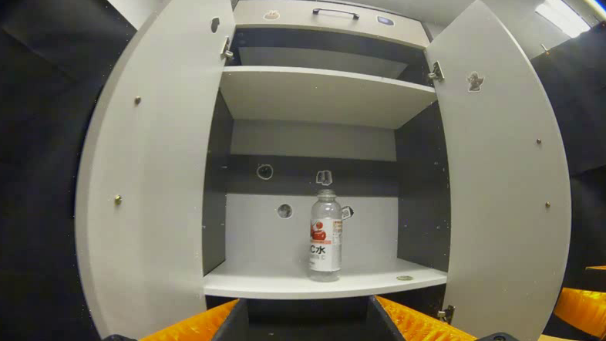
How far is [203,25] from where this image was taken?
0.279 meters

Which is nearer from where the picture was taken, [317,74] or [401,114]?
[317,74]

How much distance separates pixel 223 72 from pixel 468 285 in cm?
63.3

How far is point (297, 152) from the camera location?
0.654 m

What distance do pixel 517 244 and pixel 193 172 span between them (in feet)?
1.571

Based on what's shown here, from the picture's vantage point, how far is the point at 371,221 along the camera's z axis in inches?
25.08

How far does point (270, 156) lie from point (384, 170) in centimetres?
31.7

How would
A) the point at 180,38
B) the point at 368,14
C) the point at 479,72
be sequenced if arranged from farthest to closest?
the point at 368,14, the point at 479,72, the point at 180,38

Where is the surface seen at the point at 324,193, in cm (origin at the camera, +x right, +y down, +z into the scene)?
(4.0, 4.7, 44.8)

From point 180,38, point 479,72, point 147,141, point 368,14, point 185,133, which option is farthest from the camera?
point 368,14

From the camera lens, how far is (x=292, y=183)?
0.635m

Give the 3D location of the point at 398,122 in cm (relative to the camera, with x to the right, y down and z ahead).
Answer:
(25.9, -15.5, 63.1)

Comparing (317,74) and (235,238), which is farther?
(235,238)

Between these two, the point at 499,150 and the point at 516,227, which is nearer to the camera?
the point at 516,227

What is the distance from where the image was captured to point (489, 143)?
0.319 metres

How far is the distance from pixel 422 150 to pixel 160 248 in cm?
56.4

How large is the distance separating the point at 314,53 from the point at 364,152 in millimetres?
334

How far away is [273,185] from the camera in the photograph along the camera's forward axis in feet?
2.065

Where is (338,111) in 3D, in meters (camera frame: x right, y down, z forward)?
(0.088, -0.168, 0.596)

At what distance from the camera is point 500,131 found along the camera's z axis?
11.42 inches

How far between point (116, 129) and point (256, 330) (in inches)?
23.19

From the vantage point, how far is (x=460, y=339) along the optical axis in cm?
6.8

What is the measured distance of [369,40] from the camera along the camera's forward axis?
19.63 inches
